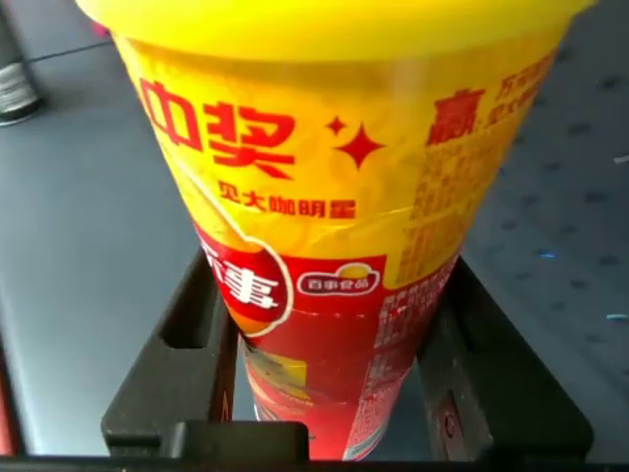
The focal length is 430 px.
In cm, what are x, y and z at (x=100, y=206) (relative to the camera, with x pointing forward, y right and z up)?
(29.8, -15.1, 2.1)

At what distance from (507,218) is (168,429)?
0.768 feet

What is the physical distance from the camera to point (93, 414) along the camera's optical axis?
21.3 centimetres

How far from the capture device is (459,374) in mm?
83

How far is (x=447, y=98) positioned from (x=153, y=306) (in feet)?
0.789

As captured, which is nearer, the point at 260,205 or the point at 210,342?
the point at 260,205

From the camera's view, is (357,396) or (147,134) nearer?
(357,396)

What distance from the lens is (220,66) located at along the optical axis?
0.046 meters

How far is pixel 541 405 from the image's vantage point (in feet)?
0.248

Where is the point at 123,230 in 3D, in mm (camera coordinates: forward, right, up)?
(287, -129, 4)

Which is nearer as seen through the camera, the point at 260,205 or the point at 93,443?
the point at 260,205

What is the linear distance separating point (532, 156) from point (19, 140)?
14.23 inches

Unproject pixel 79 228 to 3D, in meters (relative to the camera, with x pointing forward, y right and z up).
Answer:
(0.283, -0.158, 0.005)

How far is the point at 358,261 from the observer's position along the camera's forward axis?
0.068 meters

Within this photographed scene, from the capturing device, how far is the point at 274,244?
0.216 ft

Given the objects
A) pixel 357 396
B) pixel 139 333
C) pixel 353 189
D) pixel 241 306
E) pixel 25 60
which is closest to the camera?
pixel 353 189

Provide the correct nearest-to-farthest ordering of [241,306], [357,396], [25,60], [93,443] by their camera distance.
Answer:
1. [241,306]
2. [357,396]
3. [93,443]
4. [25,60]

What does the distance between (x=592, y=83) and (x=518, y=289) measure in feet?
0.419

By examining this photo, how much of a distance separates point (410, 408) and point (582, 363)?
0.105 metres

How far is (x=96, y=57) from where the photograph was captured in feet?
1.369

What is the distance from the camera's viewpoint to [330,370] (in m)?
0.094

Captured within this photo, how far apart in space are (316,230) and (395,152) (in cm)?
1.6

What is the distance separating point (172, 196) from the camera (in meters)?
0.311
